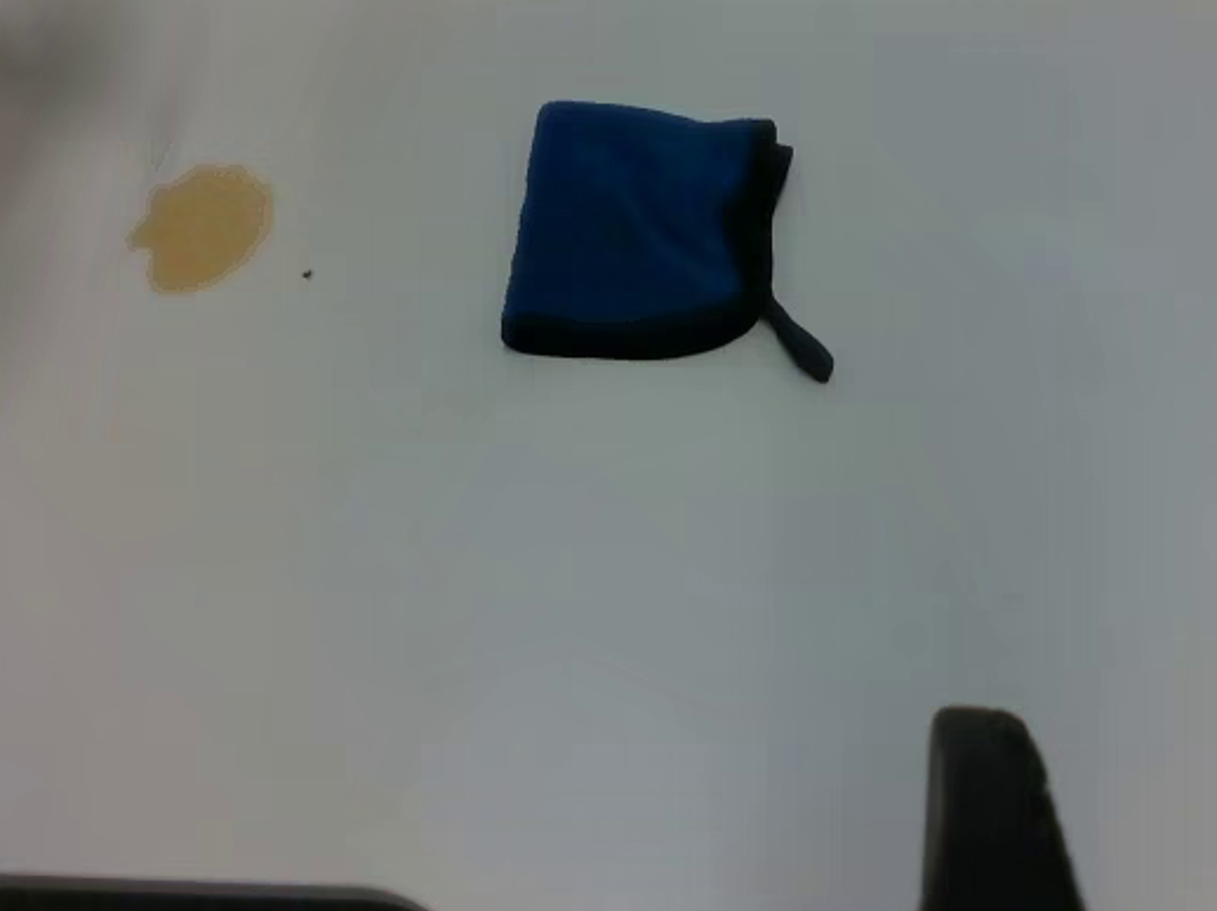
Edge to edge, the stain at pixel column 208, row 222 spans 55 mm.
